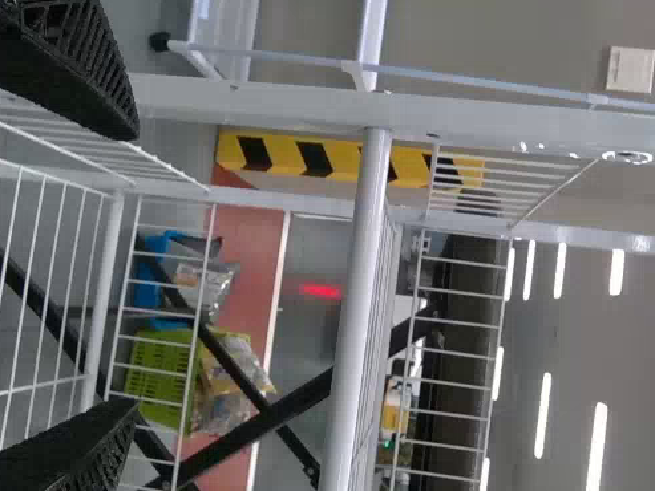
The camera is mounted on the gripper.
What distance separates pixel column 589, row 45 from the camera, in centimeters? ~142.3 centimeters
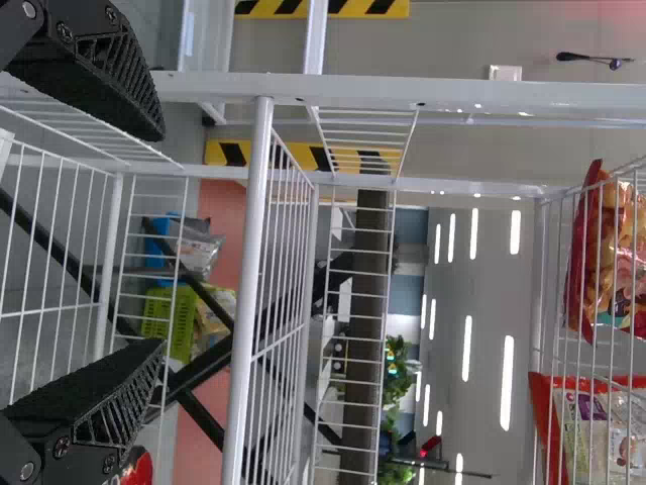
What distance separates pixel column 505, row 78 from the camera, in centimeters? ~144.5 centimeters
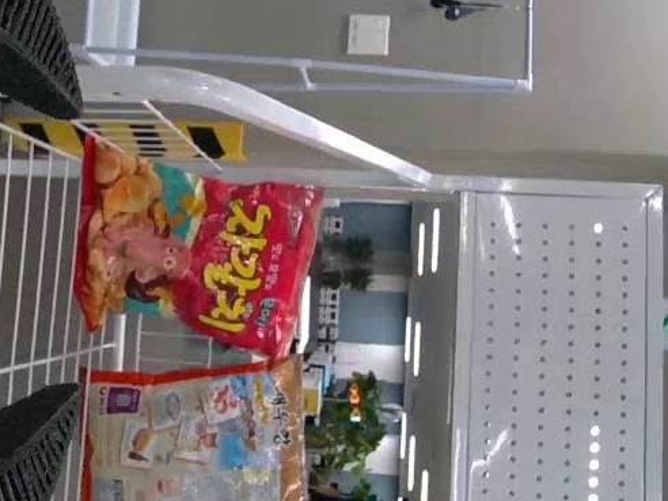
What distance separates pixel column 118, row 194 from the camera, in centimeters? ~44.6 centimeters
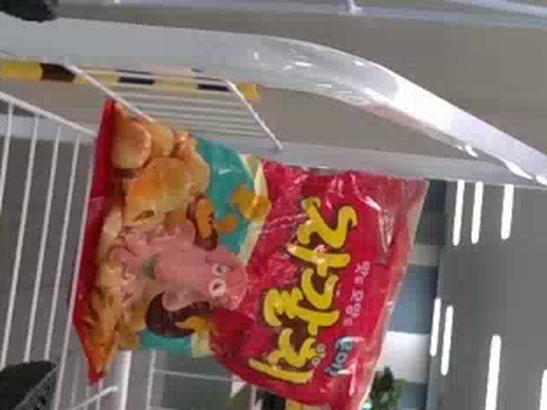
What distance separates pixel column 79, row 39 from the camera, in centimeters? ~26.5 centimeters
